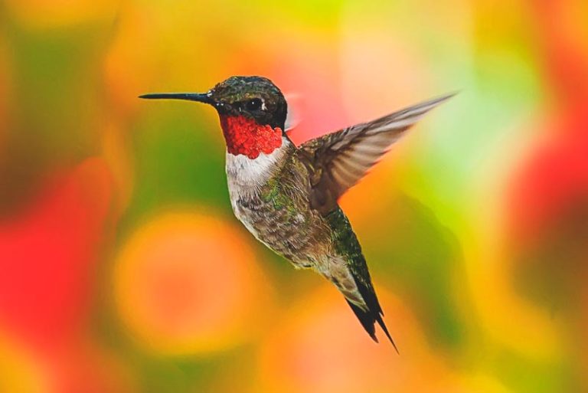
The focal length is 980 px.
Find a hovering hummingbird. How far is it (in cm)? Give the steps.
Pixel: (302, 182)
Edges: (230, 76), (393, 345)
Size in the image = √((393 − 230)² + (345 − 76)²) = 315 px
Actual size ≈ 7.2 cm
Depth = focal length × actual size ÷ size in the image = 980 × 7.2 ÷ 315 = 22.4 cm
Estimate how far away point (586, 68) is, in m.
0.27
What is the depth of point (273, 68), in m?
0.26
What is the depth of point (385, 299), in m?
0.26
